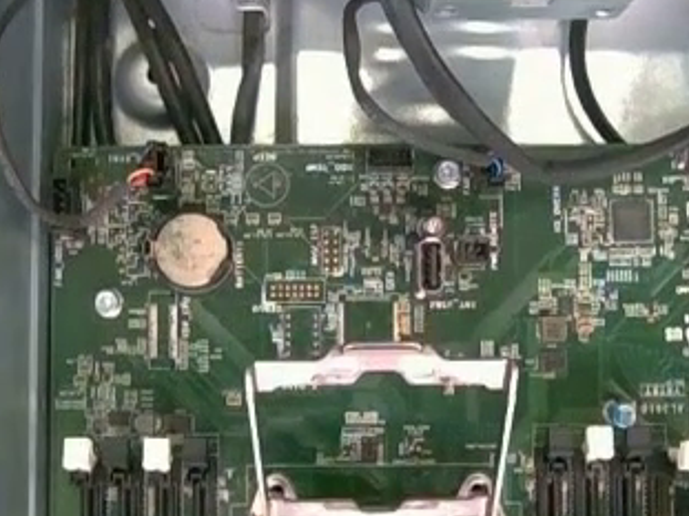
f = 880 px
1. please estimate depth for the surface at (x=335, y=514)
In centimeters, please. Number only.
23.1
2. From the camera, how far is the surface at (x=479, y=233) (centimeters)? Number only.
24.6
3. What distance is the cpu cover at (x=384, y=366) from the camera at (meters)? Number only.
0.237
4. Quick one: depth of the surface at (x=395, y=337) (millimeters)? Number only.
245
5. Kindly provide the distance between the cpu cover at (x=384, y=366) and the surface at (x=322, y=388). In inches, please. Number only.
0.7
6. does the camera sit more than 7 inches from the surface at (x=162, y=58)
yes
